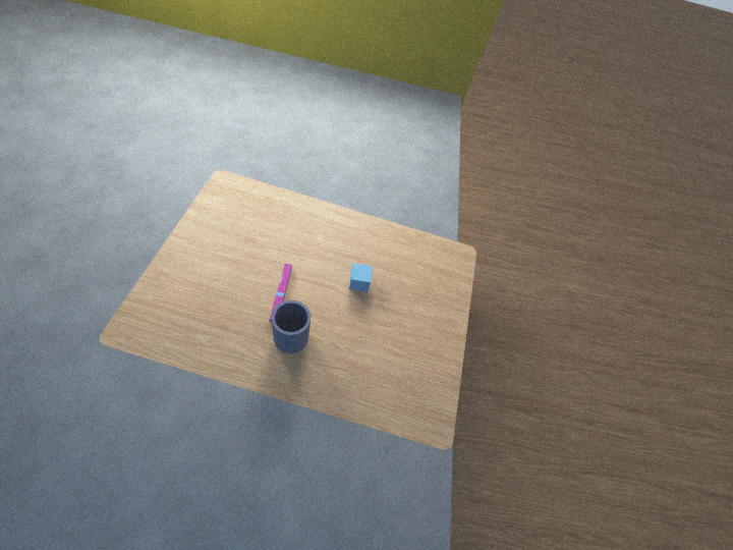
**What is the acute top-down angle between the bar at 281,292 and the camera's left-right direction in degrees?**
83

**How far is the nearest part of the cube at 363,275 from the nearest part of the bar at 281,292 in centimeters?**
10.9

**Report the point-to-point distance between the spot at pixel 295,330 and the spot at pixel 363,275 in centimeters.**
15.4

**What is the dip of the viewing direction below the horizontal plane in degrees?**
56

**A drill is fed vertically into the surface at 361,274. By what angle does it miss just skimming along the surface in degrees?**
90

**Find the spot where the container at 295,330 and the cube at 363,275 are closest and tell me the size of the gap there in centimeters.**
11.0

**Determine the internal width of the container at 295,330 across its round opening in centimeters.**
4.9

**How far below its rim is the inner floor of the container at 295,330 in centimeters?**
7.1

